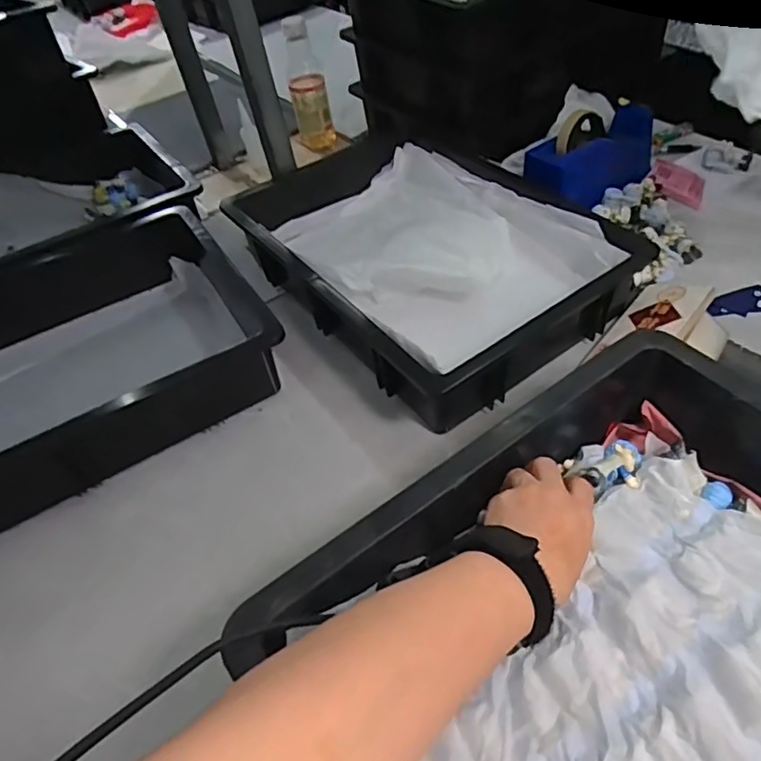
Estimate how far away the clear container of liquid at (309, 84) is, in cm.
104.6
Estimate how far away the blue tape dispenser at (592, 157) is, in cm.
79.3
